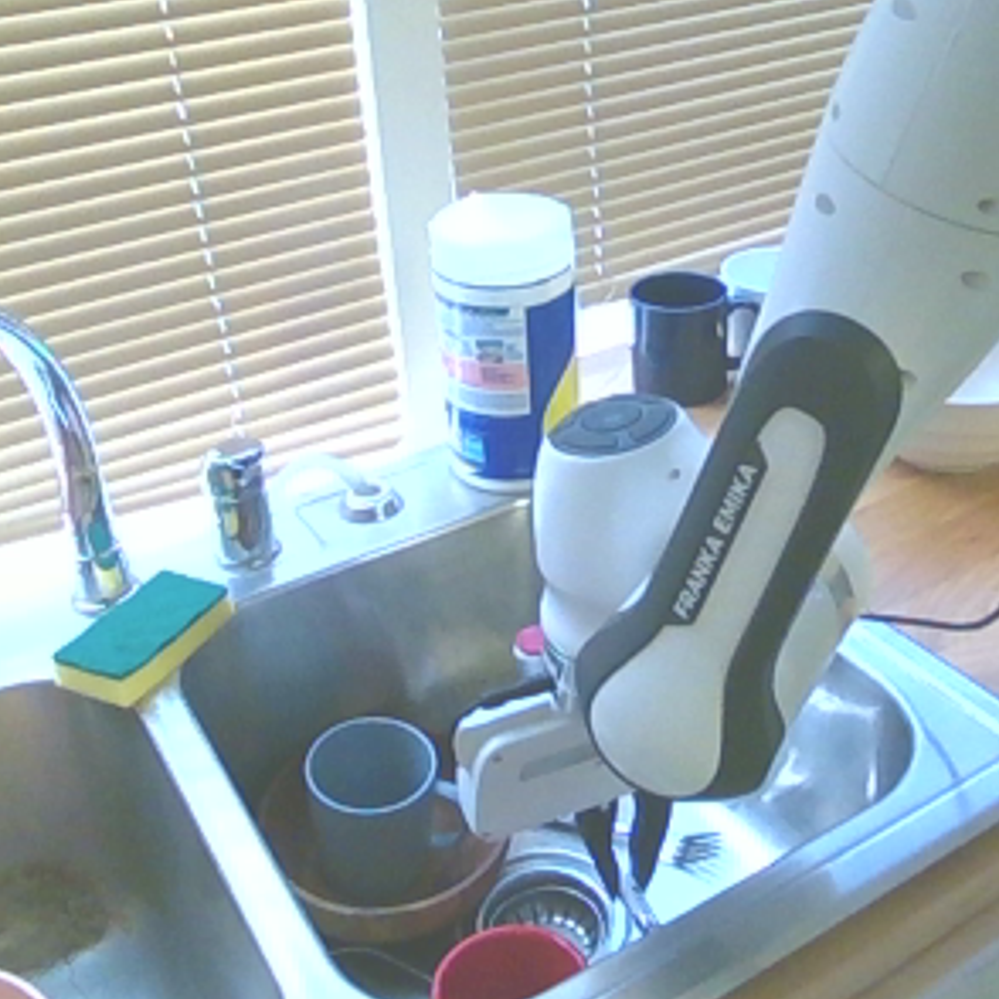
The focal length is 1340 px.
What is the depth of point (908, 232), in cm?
51.0
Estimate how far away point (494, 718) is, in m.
0.751
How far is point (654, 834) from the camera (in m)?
0.827
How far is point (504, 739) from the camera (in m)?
0.743
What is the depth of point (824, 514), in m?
0.533
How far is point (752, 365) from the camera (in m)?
0.536
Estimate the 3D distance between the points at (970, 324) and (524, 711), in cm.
36.9
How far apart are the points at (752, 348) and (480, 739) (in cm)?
32.4
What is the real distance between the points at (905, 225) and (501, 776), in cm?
41.2
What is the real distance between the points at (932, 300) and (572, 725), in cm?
36.4
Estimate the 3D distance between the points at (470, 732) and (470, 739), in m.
0.005
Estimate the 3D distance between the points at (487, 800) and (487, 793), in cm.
0.5
